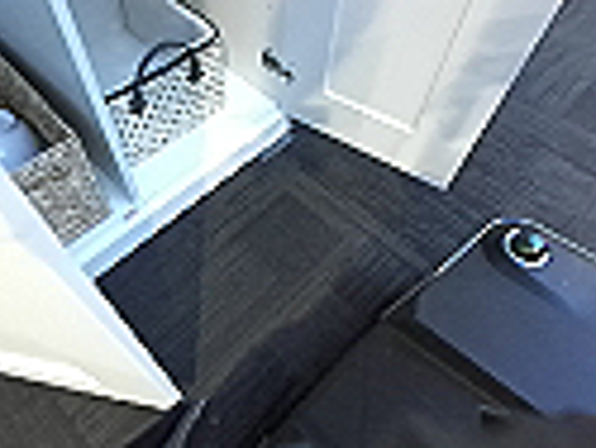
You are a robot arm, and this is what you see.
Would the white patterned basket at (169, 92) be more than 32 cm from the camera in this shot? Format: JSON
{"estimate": true}
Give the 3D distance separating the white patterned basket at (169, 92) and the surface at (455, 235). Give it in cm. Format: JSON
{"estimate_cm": 65.0}
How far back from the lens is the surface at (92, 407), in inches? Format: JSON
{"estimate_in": 26.3}
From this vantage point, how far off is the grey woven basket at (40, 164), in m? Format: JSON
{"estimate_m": 0.586}
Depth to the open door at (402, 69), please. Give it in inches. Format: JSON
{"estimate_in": 28.4}
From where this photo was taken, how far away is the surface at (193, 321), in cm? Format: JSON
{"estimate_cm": 76.7}
